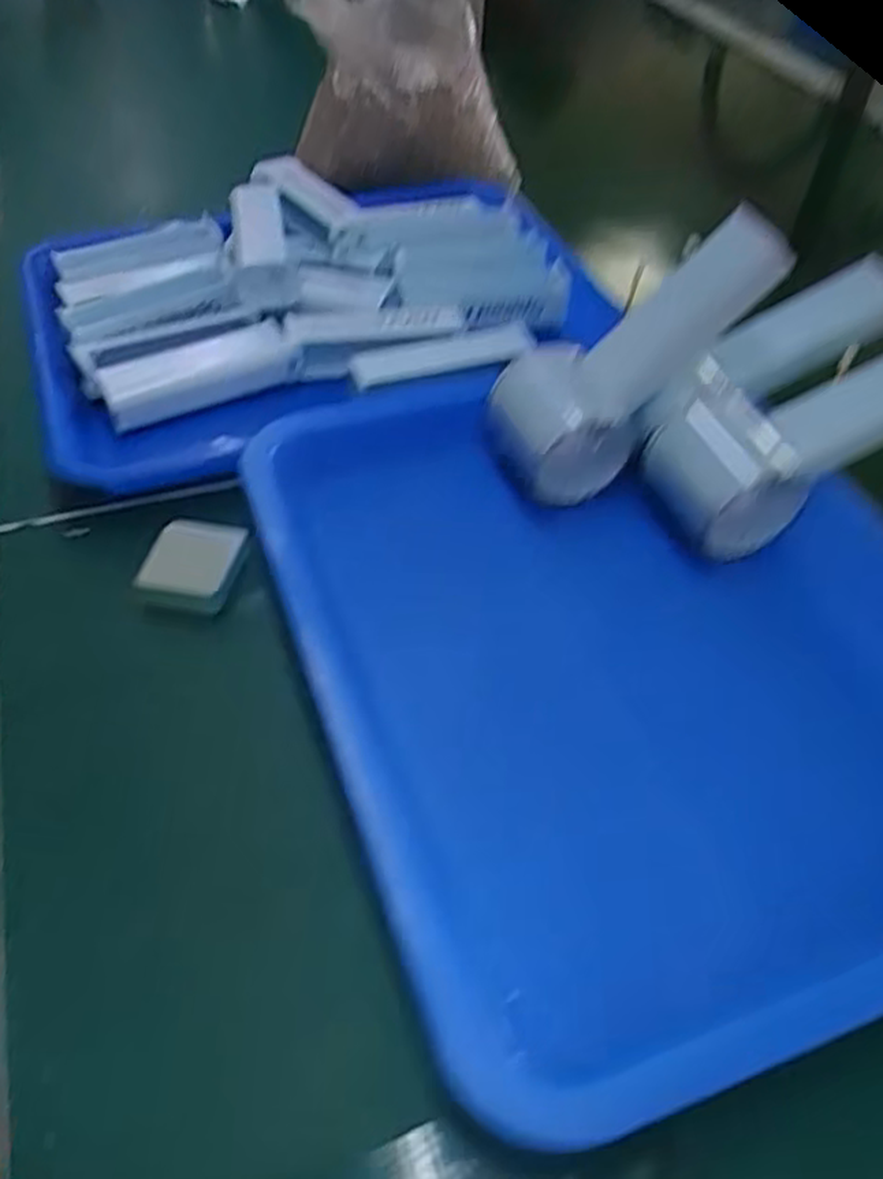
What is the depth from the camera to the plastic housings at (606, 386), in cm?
41.3
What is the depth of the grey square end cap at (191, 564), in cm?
39.8
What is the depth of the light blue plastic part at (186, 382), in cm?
47.7
